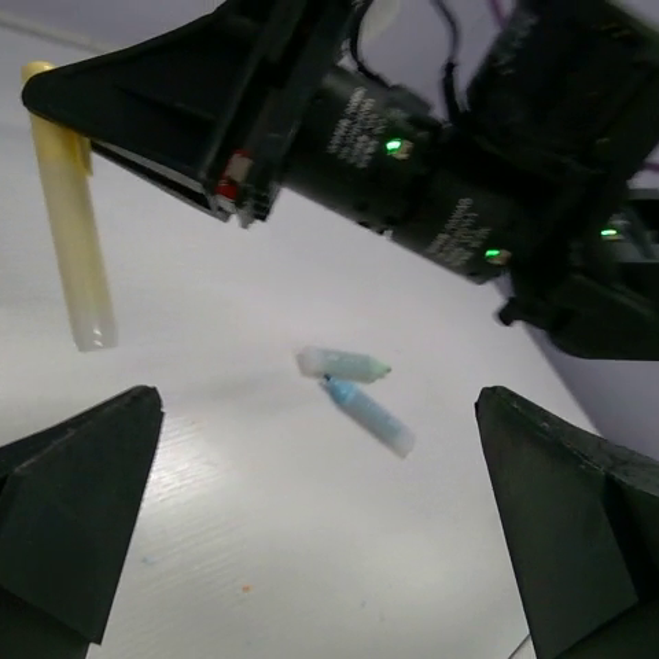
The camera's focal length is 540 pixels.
> The distance from the gripper fingertips to the blue marker @ column 349, row 397 is what? Round it.
about 33 centimeters
> Measure the sideways offset of the yellow plastic marker pen @ column 62, row 150 from the jaws. Round it.
10 centimeters to the left
> How far does the arm still need to advance before the fingertips are even with the yellow plastic marker pen @ column 62, row 150? Round it.
about 11 centimeters
